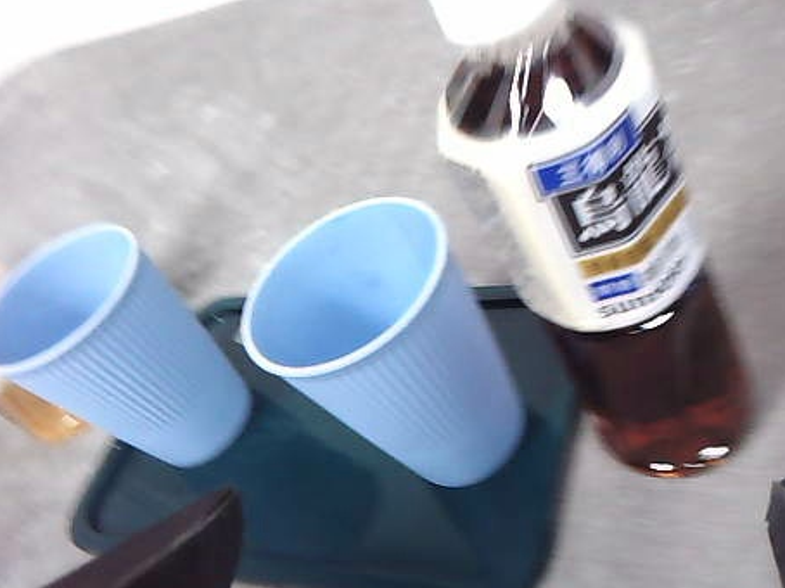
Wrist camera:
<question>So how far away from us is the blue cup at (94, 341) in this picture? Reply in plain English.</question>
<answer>Looking through the camera, the blue cup at (94, 341) is about 323 mm away.</answer>
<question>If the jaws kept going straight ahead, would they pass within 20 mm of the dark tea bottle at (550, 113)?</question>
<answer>No.</answer>
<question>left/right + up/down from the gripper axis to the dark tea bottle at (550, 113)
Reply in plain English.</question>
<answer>The in-plane displacement from the gripper axis to the dark tea bottle at (550, 113) amounts to 10 mm to the right and 52 mm up.</answer>
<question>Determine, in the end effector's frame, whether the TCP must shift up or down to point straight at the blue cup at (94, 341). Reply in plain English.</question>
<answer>In the tool frame, the vertical direction toward the blue cup at (94, 341) is down.</answer>
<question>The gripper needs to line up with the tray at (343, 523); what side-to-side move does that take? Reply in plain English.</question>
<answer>The arm's lateral step to align the jaws with the tray is 71 mm to the left.</answer>
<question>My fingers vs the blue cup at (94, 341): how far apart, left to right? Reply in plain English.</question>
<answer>I need to move sideways to line up with the blue cup at (94, 341), and the move is 170 mm to the left.</answer>
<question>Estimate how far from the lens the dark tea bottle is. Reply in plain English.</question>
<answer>The picture puts the dark tea bottle at a depth of 181 mm.</answer>
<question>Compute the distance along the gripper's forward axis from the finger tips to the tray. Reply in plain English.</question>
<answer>In the gripper's forward direction, the gap from the tips to the tray measures 184 mm.</answer>
